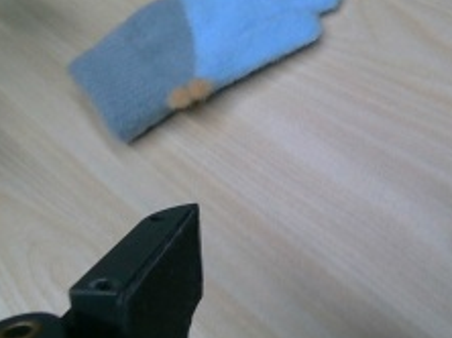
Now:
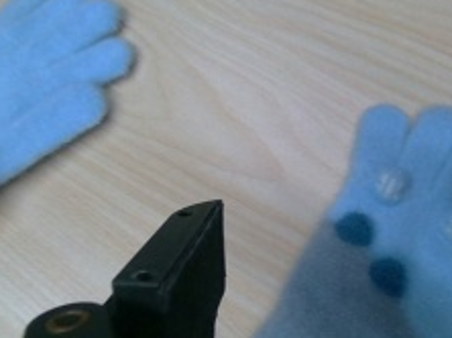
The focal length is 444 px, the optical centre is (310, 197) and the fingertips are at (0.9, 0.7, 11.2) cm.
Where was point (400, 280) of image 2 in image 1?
out of view
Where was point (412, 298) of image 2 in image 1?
out of view
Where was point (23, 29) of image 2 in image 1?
out of view
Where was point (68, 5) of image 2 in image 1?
out of view
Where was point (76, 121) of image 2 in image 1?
[296, 37]
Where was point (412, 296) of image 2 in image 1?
out of view
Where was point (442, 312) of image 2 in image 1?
out of view
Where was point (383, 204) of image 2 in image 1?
out of view
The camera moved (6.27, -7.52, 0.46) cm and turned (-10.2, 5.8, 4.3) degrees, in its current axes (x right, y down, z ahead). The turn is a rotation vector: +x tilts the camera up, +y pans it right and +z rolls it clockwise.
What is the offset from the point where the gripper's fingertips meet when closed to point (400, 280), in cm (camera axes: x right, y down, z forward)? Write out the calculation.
Match in image 1: out of view, so can't triangulate
Depth by eye ≈ 14.6 cm
Right of the camera = (x - centre x) × depth / focal length = (400 - 310) × 14.6 / 444 = 3.0 cm
Down from the camera = (y - centre y) × depth / focal length = (280 - 197) × 14.6 / 444 = 2.7 cm
From the fingertips = (right, down, depth) - fingertips = (3.0, 2.7, 14.6) - (0.9, 0.7, 11.2) = (2.1, 2.0, 3.4) cm
Between the fingers? no
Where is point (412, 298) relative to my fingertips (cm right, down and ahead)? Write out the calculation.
Match in image 1: out of view, so can't triangulate
Depth by eye ≈ 14.5 cm
Right of the camera = (x - centre x) × depth / focal length = (412 - 310) × 14.5 / 444 = 3.3 cm
Down from the camera = (y - centre y) × depth / focal length = (298 - 197) × 14.5 / 444 = 3.3 cm
From the fingertips = (right, down, depth) - fingertips = (3.3, 3.3, 14.5) - (0.9, 0.7, 11.2) = (2.4, 2.6, 3.3) cm
Between the fingers? no
